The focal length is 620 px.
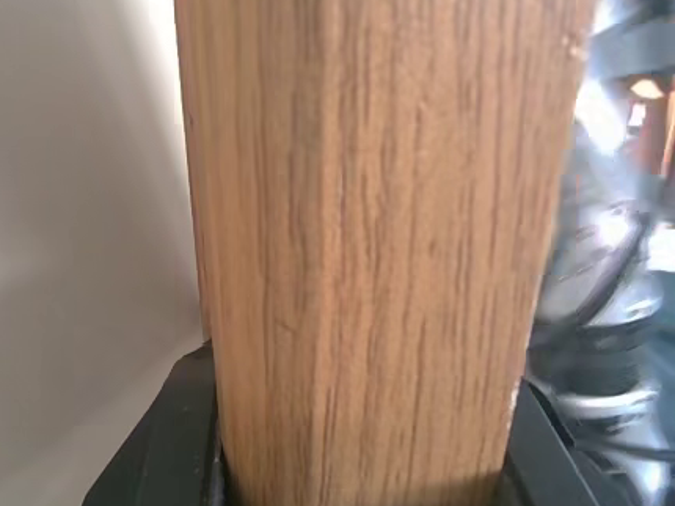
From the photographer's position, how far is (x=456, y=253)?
0.055 m

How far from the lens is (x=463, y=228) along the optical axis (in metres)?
0.054

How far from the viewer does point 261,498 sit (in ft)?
0.196

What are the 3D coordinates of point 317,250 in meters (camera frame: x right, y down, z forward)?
(-0.002, 0.000, 0.051)

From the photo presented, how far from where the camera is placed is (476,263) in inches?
2.18

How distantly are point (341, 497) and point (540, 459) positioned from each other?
2.2 centimetres

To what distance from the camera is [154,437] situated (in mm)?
64

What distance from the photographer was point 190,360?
7.8 centimetres

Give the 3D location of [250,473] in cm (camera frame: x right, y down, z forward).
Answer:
(-0.9, 2.2, 6.0)

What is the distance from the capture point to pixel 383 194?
0.051 m

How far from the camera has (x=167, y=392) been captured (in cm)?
7.1

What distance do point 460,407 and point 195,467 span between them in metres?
0.027

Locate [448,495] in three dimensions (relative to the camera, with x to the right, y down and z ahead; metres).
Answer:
(0.011, 0.024, 0.061)

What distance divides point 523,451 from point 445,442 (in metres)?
0.011

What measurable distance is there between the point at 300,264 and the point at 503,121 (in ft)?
0.067

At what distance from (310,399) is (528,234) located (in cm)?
2.4

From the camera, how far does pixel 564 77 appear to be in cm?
5.4
